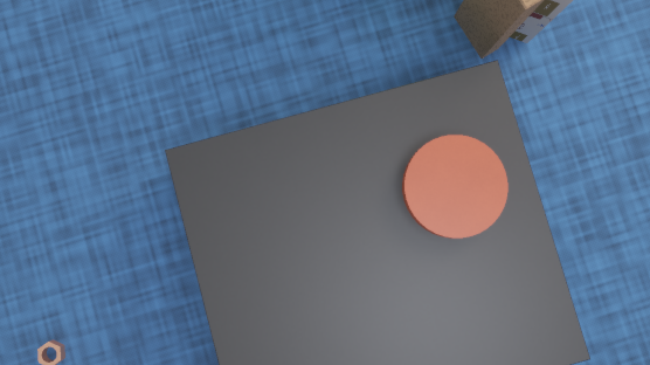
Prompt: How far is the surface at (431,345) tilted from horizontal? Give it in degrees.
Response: 0 deg.

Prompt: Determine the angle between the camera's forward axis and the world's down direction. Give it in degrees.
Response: 5 deg.

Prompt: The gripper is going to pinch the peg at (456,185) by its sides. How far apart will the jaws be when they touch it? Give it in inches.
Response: 2 inches.

